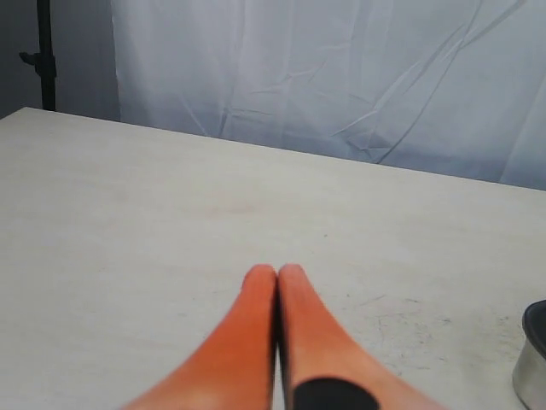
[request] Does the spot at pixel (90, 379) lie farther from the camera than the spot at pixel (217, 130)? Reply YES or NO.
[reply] NO
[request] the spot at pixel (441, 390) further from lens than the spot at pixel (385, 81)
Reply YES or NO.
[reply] NO
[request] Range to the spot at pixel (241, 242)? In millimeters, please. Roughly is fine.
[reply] 461 mm
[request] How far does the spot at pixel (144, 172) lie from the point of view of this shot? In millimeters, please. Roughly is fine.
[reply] 568 mm
